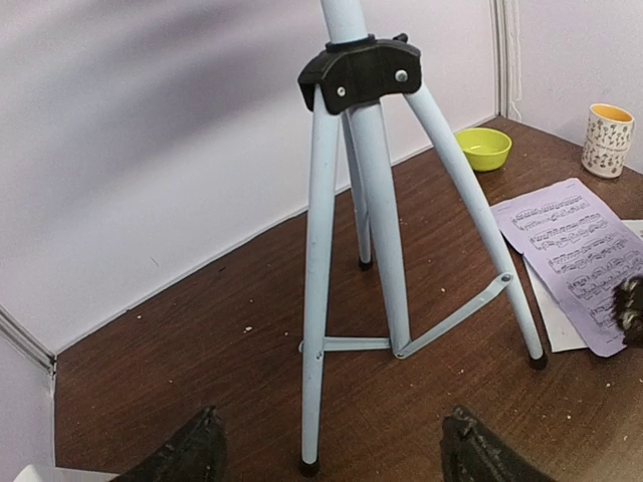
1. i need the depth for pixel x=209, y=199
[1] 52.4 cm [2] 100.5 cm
[1] 52.4 cm
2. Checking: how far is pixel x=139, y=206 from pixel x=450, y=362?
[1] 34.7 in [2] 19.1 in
[2] 19.1 in
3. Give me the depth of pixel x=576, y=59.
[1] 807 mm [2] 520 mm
[2] 520 mm
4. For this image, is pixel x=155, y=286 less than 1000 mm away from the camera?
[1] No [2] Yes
[2] Yes
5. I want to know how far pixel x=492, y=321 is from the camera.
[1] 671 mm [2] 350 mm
[2] 350 mm
